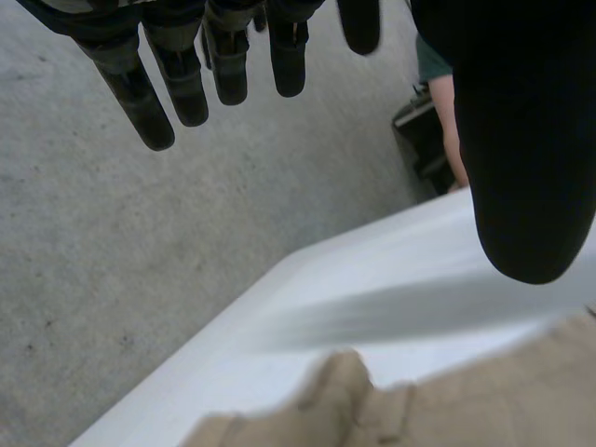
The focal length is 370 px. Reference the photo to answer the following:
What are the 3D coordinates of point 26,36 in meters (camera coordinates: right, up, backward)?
(-0.502, 0.350, -0.669)

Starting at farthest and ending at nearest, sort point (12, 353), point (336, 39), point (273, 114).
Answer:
point (336, 39)
point (273, 114)
point (12, 353)

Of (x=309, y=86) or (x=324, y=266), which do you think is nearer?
(x=324, y=266)

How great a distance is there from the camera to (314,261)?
73.1 centimetres

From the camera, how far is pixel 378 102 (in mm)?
1606

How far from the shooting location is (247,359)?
45.1cm

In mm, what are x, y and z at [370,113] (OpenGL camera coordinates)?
(297, 473, -1519)

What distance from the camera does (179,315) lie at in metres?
0.711

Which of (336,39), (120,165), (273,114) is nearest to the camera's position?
(120,165)

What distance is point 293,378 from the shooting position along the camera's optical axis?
1.149 feet

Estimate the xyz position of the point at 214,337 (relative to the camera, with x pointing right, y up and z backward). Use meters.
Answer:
(-0.146, -0.192, -0.632)

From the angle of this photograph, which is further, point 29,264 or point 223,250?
point 223,250

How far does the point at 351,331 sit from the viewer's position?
0.373 m

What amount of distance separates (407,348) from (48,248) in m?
0.583

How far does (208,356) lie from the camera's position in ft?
1.796

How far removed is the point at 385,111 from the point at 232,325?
130.8cm

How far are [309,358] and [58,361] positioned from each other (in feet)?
1.415

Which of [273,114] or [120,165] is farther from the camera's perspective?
[273,114]

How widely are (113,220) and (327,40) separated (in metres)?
1.147

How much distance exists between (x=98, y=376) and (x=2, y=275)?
21.3cm

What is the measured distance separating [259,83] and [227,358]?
84.3 centimetres

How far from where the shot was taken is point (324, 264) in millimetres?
674

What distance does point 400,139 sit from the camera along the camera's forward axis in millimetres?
1667
